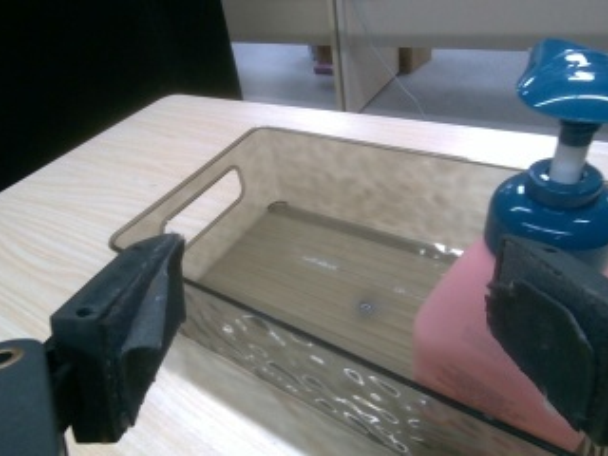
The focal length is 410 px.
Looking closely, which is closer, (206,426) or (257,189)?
(206,426)

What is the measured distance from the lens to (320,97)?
7.383 ft

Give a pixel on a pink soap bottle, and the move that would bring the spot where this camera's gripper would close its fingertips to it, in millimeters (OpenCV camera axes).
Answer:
[466, 333], offset (53, 33, 41)

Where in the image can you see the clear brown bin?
[295,350]

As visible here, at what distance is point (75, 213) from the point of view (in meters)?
0.42

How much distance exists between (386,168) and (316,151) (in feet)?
0.19

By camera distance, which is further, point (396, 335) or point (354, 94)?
point (354, 94)

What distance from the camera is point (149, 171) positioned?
0.46 metres

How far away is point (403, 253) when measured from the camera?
30.9 cm

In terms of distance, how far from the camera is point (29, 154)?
3.547 feet

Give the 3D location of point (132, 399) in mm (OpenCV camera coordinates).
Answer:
(-30, 30, 70)

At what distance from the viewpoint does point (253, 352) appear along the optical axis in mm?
221

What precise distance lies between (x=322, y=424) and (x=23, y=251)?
0.33 m

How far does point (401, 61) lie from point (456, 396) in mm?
2398

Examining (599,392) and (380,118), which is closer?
(599,392)

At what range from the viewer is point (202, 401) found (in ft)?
0.79

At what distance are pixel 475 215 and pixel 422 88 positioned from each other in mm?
2076

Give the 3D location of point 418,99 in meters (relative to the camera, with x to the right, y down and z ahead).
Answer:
(0.574, -0.641, 2.067)

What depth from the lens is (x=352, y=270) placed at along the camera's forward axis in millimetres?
303
